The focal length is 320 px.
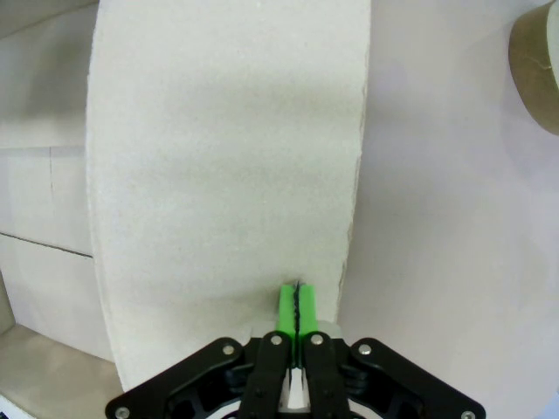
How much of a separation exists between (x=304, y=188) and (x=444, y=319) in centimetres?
19.0

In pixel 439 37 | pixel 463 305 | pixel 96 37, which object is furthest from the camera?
pixel 463 305

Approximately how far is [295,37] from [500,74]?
17.6cm

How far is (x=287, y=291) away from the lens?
141mm

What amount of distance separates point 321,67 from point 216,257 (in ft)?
0.306

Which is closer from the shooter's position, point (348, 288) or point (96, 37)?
point (96, 37)

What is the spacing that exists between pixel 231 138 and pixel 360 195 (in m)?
0.118

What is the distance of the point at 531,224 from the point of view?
8.04 inches

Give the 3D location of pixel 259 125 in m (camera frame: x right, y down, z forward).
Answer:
(-0.009, -0.038, 0.122)

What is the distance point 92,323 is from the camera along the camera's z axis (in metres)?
0.260

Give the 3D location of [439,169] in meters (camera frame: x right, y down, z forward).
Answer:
(0.113, -0.035, 0.201)

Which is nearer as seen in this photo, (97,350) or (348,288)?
(348,288)

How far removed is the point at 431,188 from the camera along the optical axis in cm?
20.5

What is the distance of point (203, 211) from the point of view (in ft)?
0.421

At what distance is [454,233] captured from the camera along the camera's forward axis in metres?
0.212

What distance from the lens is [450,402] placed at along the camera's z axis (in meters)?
0.071

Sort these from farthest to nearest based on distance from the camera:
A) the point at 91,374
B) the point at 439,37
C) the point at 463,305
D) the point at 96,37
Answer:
the point at 91,374
the point at 463,305
the point at 439,37
the point at 96,37

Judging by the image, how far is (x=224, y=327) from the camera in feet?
0.479

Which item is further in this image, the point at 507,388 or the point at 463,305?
the point at 507,388

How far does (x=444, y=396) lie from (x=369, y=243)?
0.151m

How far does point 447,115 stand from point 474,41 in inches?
2.62

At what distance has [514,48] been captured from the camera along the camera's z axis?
0.534ft

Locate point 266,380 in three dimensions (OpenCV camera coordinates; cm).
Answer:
(-0.5, 4.9, 8.6)
